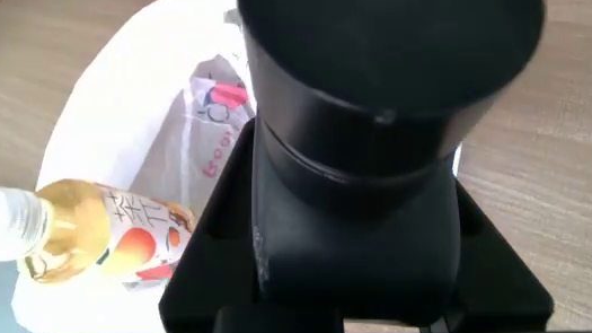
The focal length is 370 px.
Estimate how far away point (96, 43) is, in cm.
50.1
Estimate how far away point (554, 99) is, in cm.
29.8
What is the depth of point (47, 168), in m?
0.337
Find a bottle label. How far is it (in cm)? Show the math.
Location: (151, 224)
Opposite edges: (127, 281), (148, 198)
Size in pixels = √((148 − 127)² + (281 − 198)²) = 86 px
True size ≈ 6.5 cm
Depth = focal length × true size / size in pixels = 370 × 6.5 / 86 = 28.0 cm
